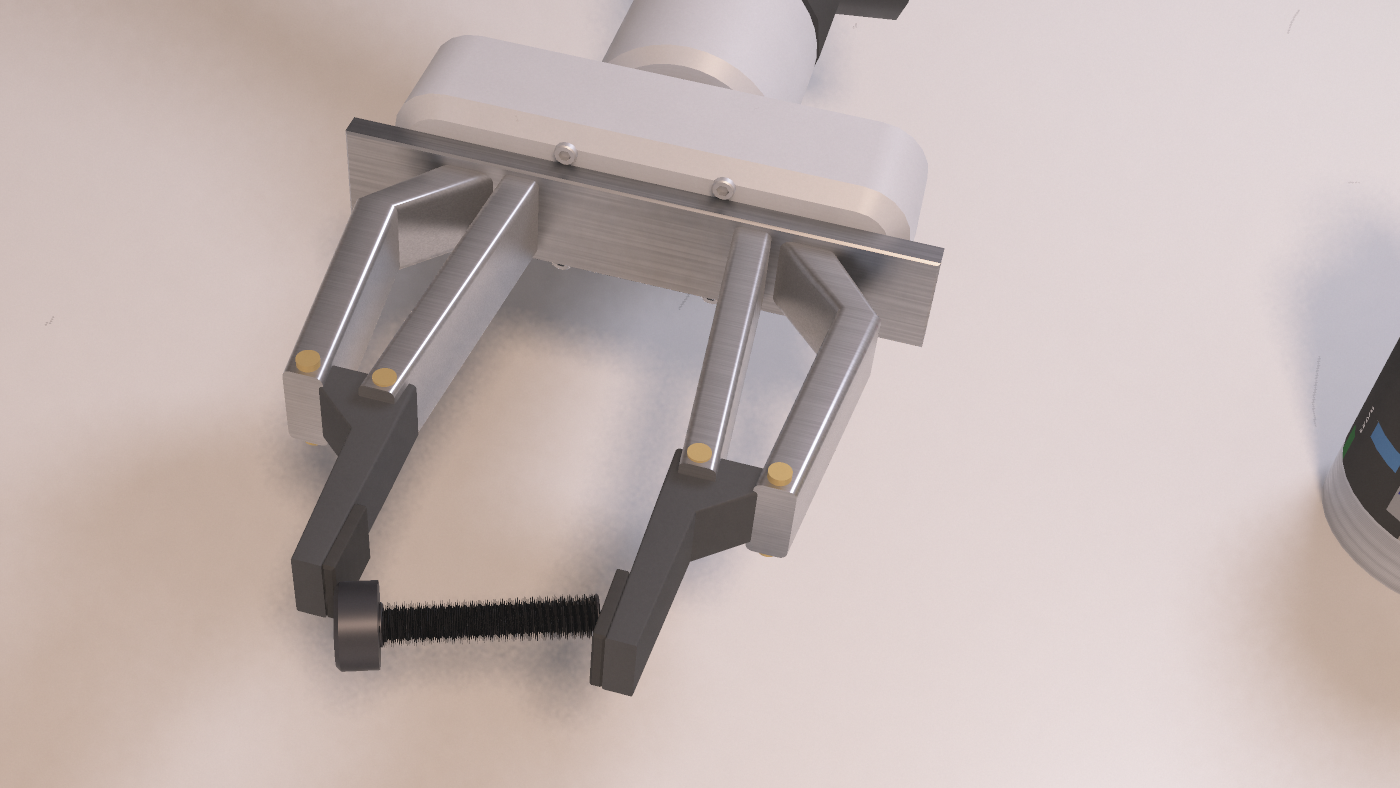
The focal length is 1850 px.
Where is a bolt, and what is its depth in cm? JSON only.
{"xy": [378, 626], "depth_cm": 31.0}
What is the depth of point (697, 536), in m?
0.33
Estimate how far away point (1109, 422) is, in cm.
50.4
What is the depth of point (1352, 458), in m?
0.48
